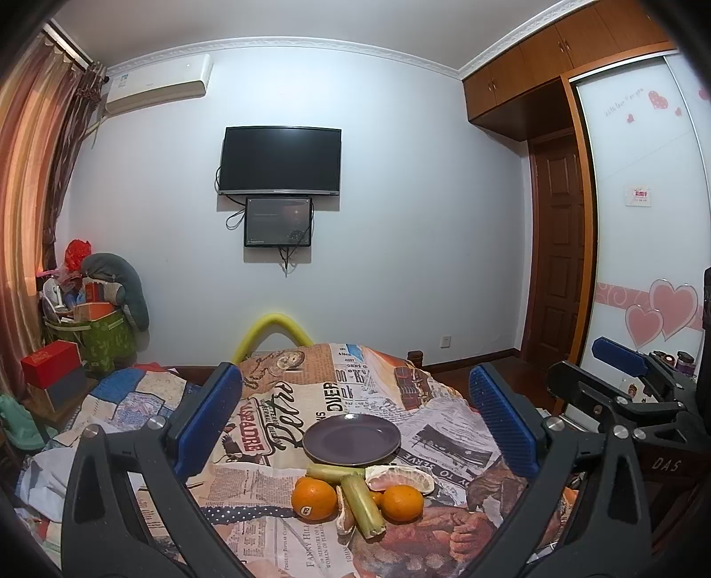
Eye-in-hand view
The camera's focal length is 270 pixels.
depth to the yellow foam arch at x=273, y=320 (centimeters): 161
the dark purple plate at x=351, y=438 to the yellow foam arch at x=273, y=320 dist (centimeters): 121
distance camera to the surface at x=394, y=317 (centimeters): 187
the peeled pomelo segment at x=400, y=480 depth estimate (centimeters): 35
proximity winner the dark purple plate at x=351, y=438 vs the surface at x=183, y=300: dark purple plate at x=351, y=438
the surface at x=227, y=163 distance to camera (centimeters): 136
